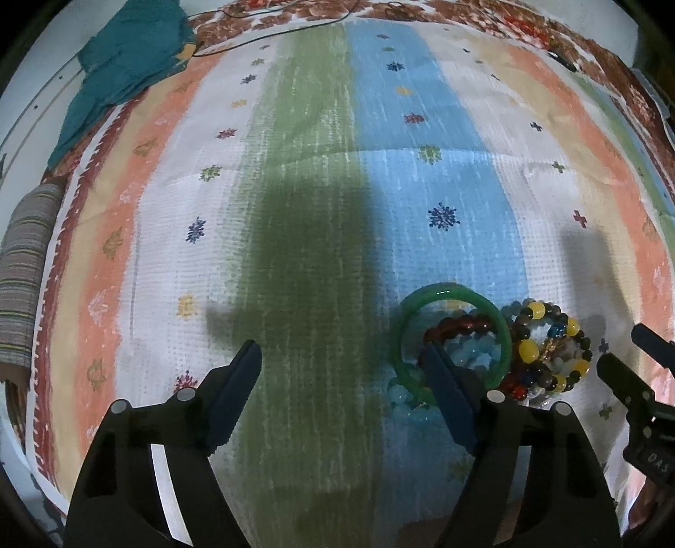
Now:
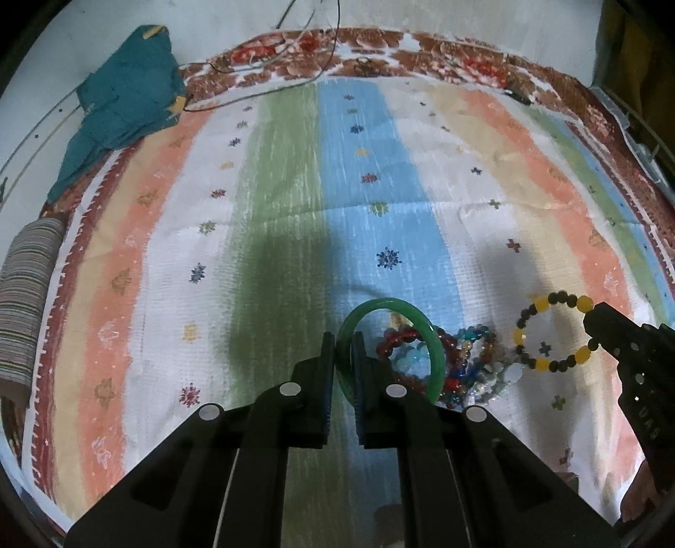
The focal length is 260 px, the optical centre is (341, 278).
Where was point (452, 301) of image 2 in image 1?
[518, 279]
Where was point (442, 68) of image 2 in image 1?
[482, 21]
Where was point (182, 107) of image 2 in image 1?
[191, 54]
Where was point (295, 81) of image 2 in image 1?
[319, 21]
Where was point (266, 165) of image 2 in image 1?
[287, 101]
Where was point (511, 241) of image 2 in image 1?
[577, 213]
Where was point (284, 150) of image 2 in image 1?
[309, 85]
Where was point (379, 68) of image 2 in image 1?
[414, 13]
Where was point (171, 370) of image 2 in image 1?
[164, 353]
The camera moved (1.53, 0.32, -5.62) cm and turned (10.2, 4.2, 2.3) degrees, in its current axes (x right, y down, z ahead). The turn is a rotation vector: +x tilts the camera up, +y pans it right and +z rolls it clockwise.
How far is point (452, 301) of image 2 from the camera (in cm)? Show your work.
Same point in image 1: (518, 279)
Lens distortion: too large to triangulate
Estimated depth ≈ 21.5 cm
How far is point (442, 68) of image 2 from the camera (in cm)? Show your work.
Same point in image 1: (482, 21)
Lens distortion: too large to triangulate
Estimated depth ≈ 48.3 cm
